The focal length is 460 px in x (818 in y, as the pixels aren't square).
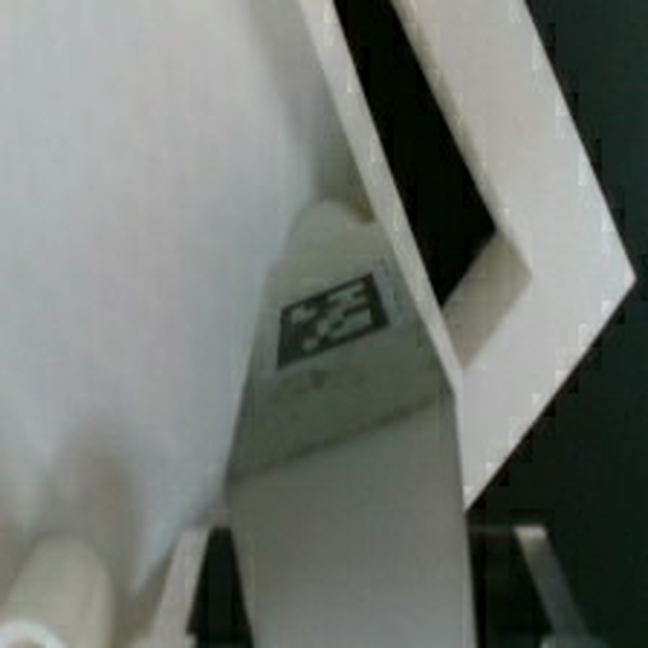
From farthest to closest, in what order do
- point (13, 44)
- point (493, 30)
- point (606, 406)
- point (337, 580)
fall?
point (606, 406)
point (13, 44)
point (493, 30)
point (337, 580)

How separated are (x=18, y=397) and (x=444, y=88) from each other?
0.469 feet

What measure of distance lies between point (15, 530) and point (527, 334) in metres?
0.171

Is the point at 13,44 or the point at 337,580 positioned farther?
the point at 13,44

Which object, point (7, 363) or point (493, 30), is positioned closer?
point (493, 30)

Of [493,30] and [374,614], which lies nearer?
[374,614]

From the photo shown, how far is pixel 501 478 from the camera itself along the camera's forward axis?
16.0 centimetres

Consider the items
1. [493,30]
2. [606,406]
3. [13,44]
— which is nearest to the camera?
[493,30]

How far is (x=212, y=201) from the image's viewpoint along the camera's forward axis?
0.139 m

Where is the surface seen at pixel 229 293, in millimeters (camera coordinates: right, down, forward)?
(-30, -4, 137)

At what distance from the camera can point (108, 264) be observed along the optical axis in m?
0.143

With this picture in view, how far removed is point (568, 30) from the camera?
0.133m

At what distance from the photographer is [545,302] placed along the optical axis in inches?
4.71

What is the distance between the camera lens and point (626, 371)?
15.2 cm

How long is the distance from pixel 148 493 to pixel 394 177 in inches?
3.97

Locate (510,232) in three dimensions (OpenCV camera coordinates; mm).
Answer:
(47, -12, 118)

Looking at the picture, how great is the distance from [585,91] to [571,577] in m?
0.097

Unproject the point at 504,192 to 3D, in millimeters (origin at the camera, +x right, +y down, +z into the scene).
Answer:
(44, -18, 114)

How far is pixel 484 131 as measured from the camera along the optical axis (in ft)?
0.364

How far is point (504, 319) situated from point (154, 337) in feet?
0.339

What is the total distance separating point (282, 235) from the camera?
140mm

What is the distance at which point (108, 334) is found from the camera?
14.7 centimetres
